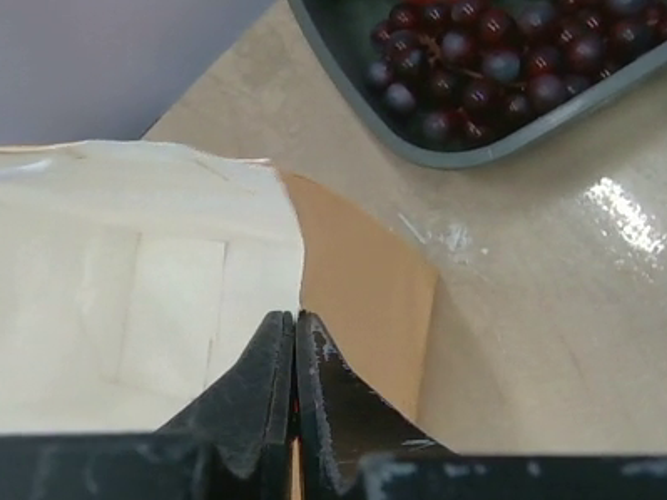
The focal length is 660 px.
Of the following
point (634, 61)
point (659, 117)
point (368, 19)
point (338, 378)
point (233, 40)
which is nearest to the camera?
point (338, 378)

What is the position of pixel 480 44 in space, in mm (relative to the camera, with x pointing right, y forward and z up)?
(78, 355, 110)

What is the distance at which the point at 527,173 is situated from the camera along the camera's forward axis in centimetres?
38.4

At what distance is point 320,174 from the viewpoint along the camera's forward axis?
443mm

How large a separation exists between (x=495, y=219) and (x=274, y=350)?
0.293 m

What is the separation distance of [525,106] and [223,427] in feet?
0.973

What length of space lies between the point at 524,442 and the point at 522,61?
203 millimetres

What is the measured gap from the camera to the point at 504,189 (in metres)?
0.388

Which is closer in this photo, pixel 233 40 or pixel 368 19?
pixel 368 19

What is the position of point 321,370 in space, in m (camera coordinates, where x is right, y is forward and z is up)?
(-0.002, 0.106, -0.019)

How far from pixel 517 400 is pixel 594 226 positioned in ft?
0.341

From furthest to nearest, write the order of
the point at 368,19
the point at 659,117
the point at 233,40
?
the point at 233,40 → the point at 368,19 → the point at 659,117

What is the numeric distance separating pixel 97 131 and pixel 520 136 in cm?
35.4

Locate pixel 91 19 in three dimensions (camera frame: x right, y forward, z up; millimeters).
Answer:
(-170, 451, 162)

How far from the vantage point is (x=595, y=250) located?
1.186 feet

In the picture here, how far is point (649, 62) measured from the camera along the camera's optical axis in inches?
12.01

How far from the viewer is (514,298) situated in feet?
1.233

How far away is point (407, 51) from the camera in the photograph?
369mm

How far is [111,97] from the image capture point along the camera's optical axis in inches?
20.08

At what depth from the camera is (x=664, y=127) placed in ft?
1.169

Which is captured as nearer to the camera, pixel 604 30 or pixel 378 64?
pixel 604 30

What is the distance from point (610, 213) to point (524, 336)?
0.082m
